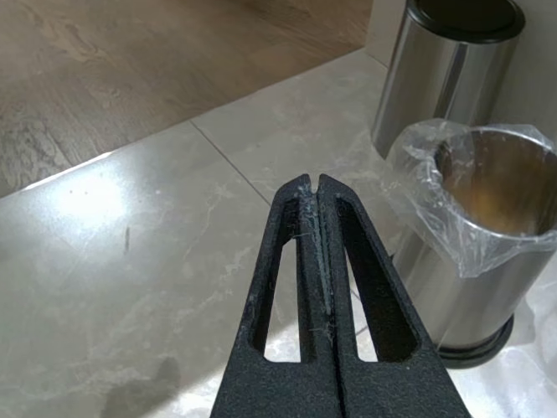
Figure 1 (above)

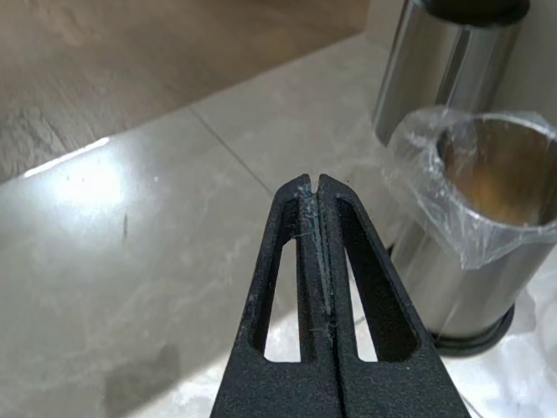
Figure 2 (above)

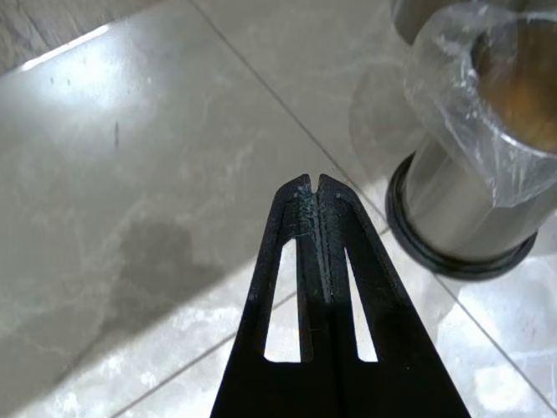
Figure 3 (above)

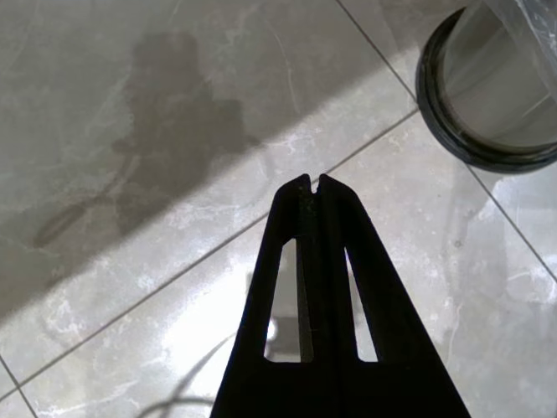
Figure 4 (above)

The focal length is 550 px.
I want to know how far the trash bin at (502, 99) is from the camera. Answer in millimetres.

About 576 mm

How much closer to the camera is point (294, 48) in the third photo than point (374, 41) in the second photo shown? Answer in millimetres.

382 mm

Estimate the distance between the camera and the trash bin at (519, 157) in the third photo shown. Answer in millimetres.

About 528 mm

